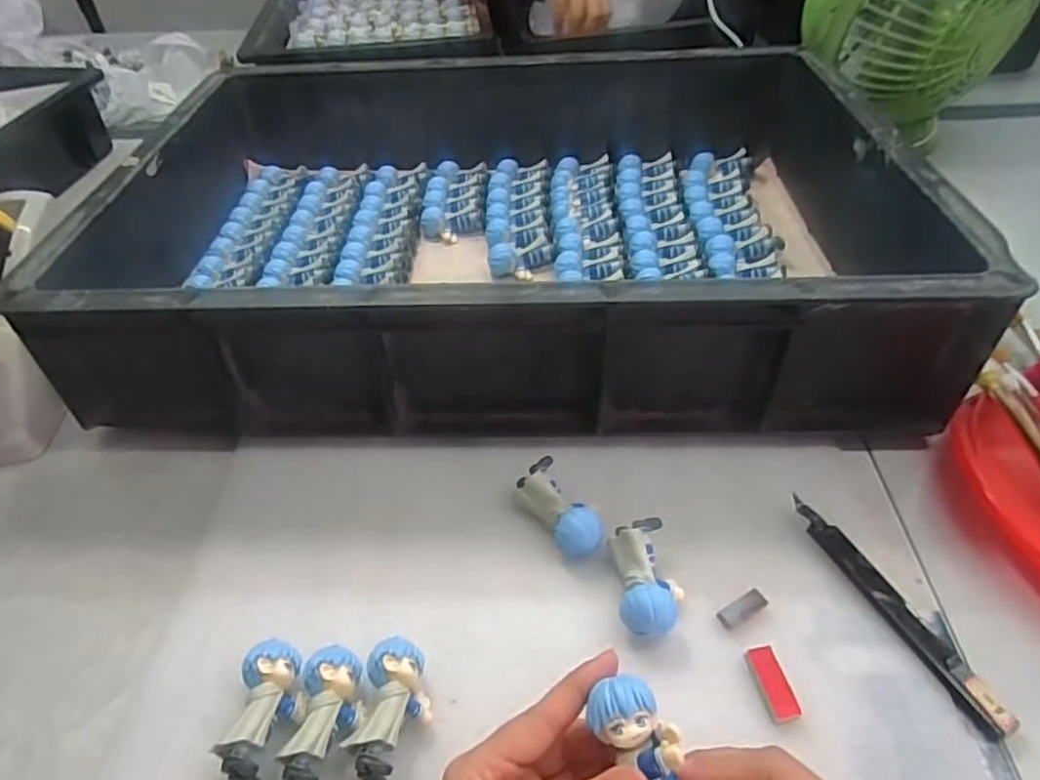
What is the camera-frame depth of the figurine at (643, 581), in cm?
35.4
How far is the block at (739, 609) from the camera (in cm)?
35.0
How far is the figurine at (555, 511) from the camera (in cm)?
39.1
